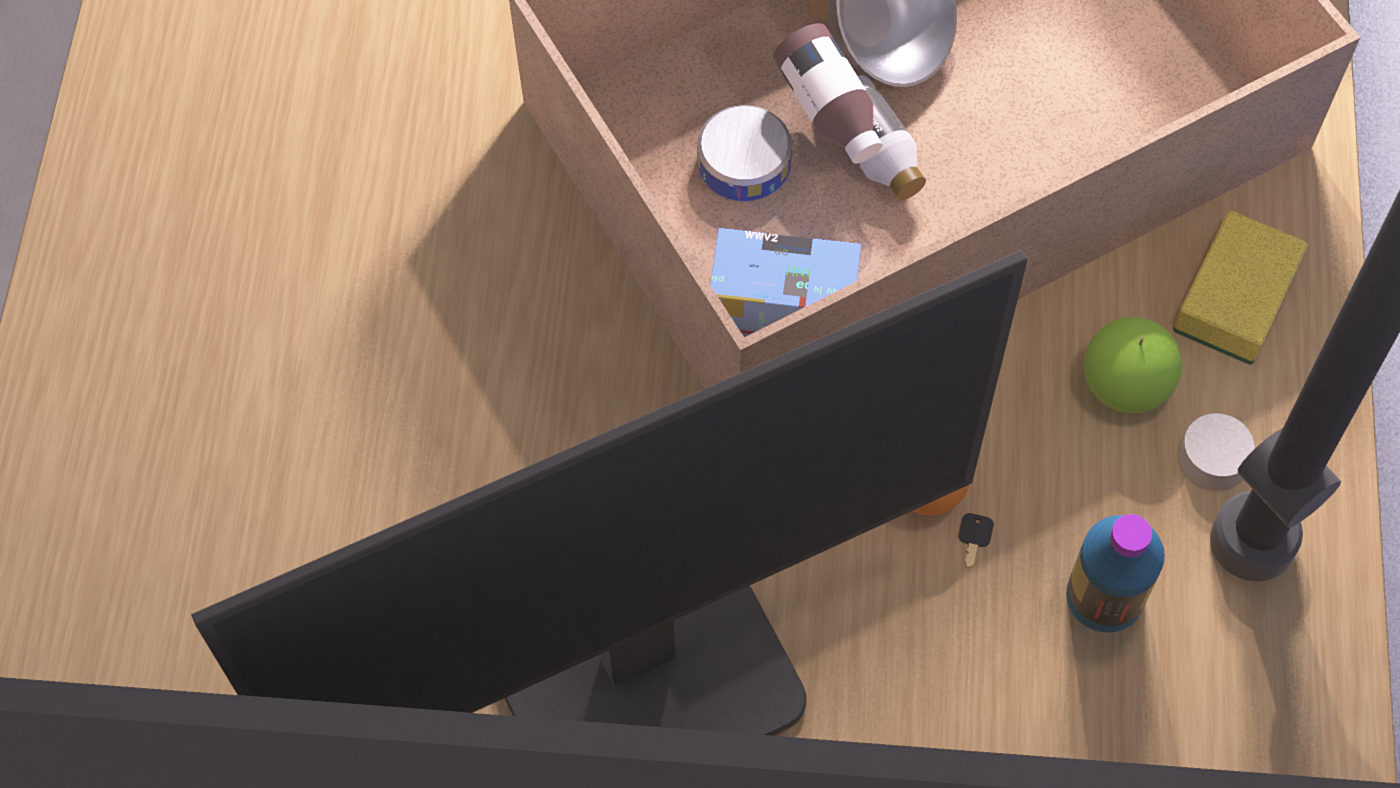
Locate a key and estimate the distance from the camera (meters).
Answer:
(975, 534), 1.825 meters

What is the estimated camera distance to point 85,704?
4.194 feet

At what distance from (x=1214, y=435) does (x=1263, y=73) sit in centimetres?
37.2

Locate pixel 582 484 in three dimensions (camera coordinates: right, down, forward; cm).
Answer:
(-7.4, 5.7, 138.0)

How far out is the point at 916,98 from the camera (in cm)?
202.0

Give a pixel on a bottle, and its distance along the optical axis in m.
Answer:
[1115,573], 1.700 m

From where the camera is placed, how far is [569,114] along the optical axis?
1.878 meters

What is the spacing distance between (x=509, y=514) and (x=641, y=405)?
52.6 centimetres

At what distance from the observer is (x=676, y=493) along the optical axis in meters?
1.461

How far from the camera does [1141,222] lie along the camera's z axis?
6.330 feet

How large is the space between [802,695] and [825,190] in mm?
479

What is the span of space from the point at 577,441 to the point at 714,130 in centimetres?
31.5

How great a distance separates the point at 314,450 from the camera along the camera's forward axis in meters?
1.868

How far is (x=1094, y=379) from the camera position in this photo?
1840mm

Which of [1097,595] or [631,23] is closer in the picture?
[1097,595]

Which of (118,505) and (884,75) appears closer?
(118,505)

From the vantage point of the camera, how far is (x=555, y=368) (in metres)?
1.901

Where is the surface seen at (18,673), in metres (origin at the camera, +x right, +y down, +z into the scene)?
(-0.553, 0.227, 1.781)

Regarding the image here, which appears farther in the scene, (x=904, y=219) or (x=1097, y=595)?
(x=904, y=219)
